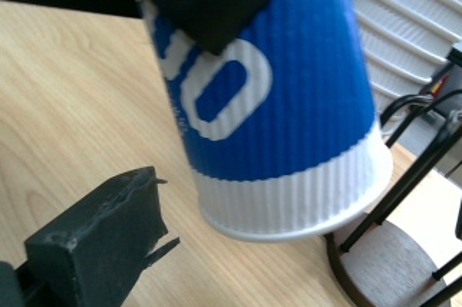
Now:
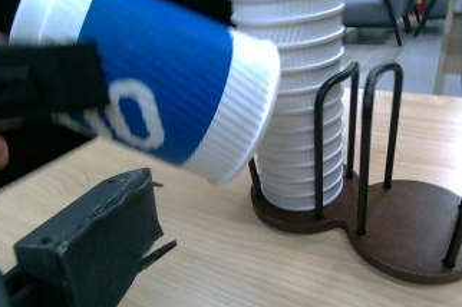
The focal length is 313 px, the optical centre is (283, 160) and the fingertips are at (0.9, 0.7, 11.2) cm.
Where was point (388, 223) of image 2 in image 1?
[370, 253]
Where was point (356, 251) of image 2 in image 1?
[330, 263]
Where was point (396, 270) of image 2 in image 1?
[363, 297]
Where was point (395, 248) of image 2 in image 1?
[369, 279]
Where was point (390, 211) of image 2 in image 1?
[375, 244]
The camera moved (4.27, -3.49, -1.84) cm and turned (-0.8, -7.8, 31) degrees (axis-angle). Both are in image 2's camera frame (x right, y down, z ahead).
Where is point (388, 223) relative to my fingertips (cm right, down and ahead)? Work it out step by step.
In image 1: (370, 253)
Lens distortion: small
Corrected for the turn = (370, 253) rotated by (0.8, 7.8, -31) degrees = (453, 181)
Disparity in x = 453 − 388 = 65 px
Pixels from centre = 453 − 283 = 170 px
Depth = (focal length × move right − pixels from centre × move ahead) ÷ disparity = (313 × 4.27 − 170 × (-1.84)) ÷ 65 = (1336.51 − (-312.8)) ÷ 65 = 1649.31 ÷ 65 = 25.4 cm
Right of the camera = (x − centre x) × depth ÷ focal length = (388 − 283) × 25.4 ÷ 313 = 8.5 cm
Down from the camera = (y − centre y) × depth ÷ focal length = (223 − 160) × 25.4 ÷ 313 = 5.1 cm
From the fingertips = (right, down, depth) − fingertips = (8.5, 5.1, 25.4) − (0.9, 0.7, 11.2) = (7.6, 4.4, 14.2) cm
Would the fingertips close on that exact spot? no
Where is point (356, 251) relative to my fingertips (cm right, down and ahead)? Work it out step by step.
In image 1: (330, 263)
Lens distortion: small
Corrected for the turn = (330, 263) rotated by (0.8, 7.8, -31) degrees = (420, 211)
Disparity in x = 420 − 356 = 64 px
Pixels from centre = 420 − 283 = 137 px
Depth = (focal length × move right − pixels from centre × move ahead) ÷ disparity = (313 × 4.27 − 137 × (-1.84)) ÷ 64 = (1336.51 − (-252.08)) ÷ 64 = 1588.59 ÷ 64 = 24.8 cm
Right of the camera = (x − centre x) × depth ÷ focal length = (356 − 283) × 24.8 ÷ 313 = 5.8 cm
Down from the camera = (y − centre y) × depth ÷ focal length = (251 − 160) × 24.8 ÷ 313 = 7.2 cm
From the fingertips = (right, down, depth) − fingertips = (5.8, 7.2, 24.8) − (0.9, 0.7, 11.2) = (4.9, 6.5, 13.6) cm
Would the fingertips close on that exact spot? no
